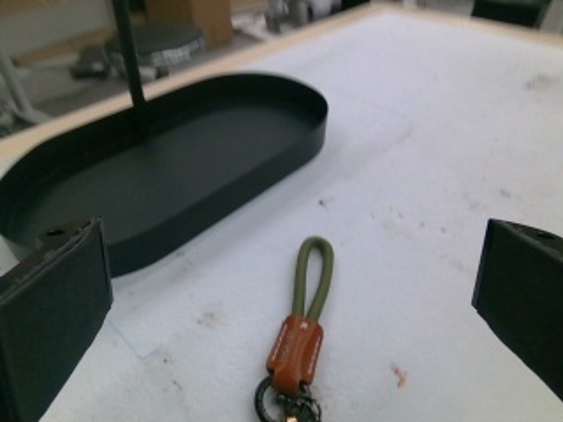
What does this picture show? It shows a keychain with a green cord loop lying on a scuffed white tabletop near a dark oval tray, with black gripper fingers at the sides.
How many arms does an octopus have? An octopus has eight arms.
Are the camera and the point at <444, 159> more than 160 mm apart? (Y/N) Y.
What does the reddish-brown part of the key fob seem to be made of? It seems to be made of leather or something that looks like it.
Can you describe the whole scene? A worn white work surface with smudges and marks fills most of the view, with a cord-and-leather-look key fob in the foreground and a dark, round-ended tray with an upright post behind it. Two black gripper fingers come in from the left and right edges. Past the table's edge, the background is blurry, with what looks like a cardboard box and other clutter.
